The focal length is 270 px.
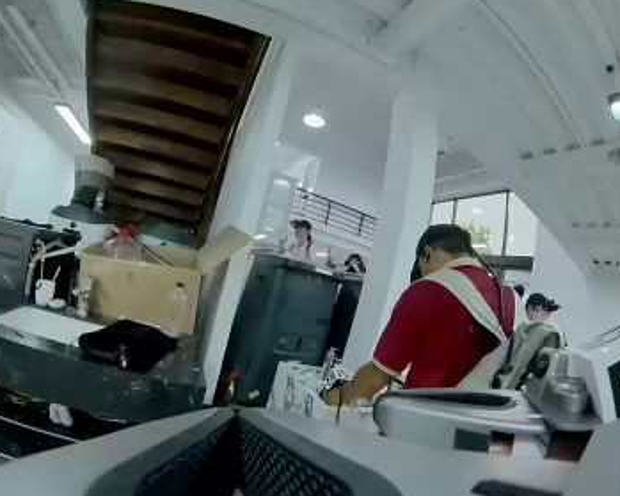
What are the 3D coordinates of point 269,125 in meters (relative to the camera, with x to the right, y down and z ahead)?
(-0.209, -0.705, 1.473)

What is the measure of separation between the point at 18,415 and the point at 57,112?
11.817 ft

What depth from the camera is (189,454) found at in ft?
0.205

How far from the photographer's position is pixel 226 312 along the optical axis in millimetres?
1327

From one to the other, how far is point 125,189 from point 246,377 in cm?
241.1

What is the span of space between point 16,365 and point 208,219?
2.638 metres

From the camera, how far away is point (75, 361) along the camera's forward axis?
0.466 meters

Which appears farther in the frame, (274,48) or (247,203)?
(274,48)

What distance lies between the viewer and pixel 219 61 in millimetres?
1783

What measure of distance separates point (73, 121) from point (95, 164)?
5.148 ft

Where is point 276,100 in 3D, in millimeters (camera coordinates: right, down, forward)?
(-166, -875, 1500)

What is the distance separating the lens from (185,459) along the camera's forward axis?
60 millimetres

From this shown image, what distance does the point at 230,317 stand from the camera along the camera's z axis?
133.6 centimetres

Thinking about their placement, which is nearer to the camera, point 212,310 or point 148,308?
point 148,308

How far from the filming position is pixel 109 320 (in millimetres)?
853

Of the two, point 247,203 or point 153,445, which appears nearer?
point 153,445

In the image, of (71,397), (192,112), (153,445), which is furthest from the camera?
(192,112)

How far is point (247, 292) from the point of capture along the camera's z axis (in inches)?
61.49

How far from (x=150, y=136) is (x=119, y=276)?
6.037 feet

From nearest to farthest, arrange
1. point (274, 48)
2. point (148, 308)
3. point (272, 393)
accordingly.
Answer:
point (148, 308) < point (272, 393) < point (274, 48)

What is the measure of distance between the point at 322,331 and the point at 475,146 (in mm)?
2050

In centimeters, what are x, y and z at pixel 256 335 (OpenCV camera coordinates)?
(-29.7, 50.7, 148.4)

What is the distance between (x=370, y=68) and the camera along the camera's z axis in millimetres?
1687
